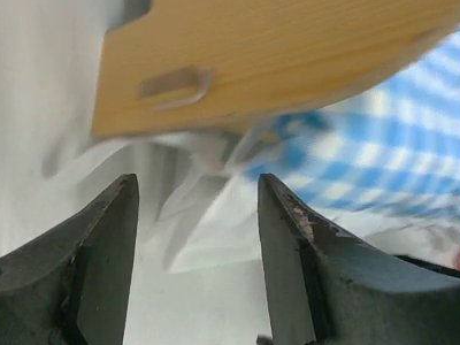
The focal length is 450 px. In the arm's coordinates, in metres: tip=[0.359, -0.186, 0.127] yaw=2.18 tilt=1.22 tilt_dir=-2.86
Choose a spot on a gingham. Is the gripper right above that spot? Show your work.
Gingham: at (455, 138)
Where the gripper would land: (56, 199)
Error right in the picture: about 0.130 m
Error up in the picture: about 0.025 m
Picture right, in the arm's axes = (cos(yaw), sin(yaw)) = (cos(2.18), sin(2.18)) = (-0.572, 0.820)
Picture up, in the arm's axes = (-sin(yaw), cos(yaw)) = (-0.820, -0.572)
Move = error right * picture right + error up * picture up = 0.130 * (-0.572, 0.820) + 0.025 * (-0.820, -0.572) = (-0.095, 0.092) m
Target = tip + move = (0.359, -0.186) + (-0.095, 0.092) = (0.264, -0.094) m
Length of the move = sqrt((-0.095)^2 + 0.092^2) = 0.132 m
Lined up (within 0.02 m)? 0.132 >= 0.02, so no
